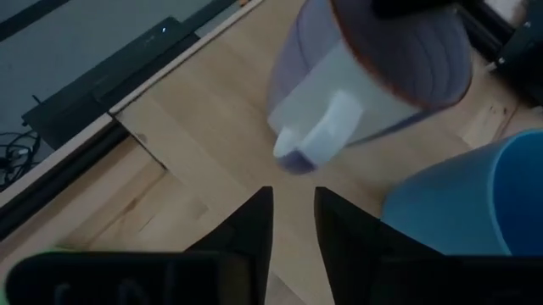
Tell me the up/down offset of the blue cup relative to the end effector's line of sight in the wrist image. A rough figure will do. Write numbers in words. One centimetre down
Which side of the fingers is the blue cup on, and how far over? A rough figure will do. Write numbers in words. Eight centimetres to the right
